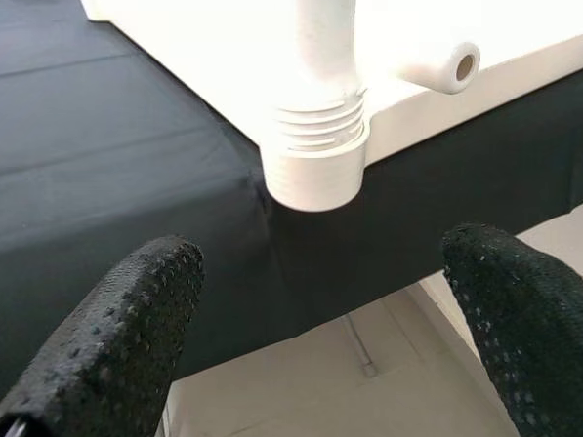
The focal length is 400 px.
estimated 3D distance, the spot at (563, 307) to the spot at (153, 86) (cm) = 33
estimated 3D distance, the spot at (468, 169) to the spot at (352, 0) (cm) = 15
estimated 3D distance, the spot at (119, 107) to the spot at (301, 136) (cm) = 19
depth reading for the spot at (153, 86) (cm) = 32
additional distance the spot at (119, 107) beyond the spot at (468, 169) (cm) = 4
